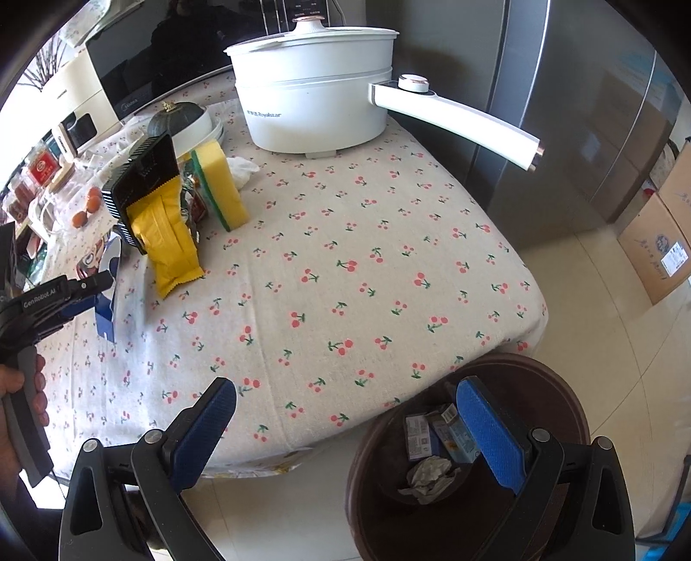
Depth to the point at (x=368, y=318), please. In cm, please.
20.8 centimetres
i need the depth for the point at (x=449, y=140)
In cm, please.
40.4 centimetres
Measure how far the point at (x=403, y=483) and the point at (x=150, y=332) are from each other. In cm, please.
45.3 centimetres
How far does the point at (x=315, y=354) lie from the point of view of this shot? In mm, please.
196 millimetres
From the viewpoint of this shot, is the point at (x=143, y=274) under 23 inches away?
yes
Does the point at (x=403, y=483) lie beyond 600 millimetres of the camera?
no
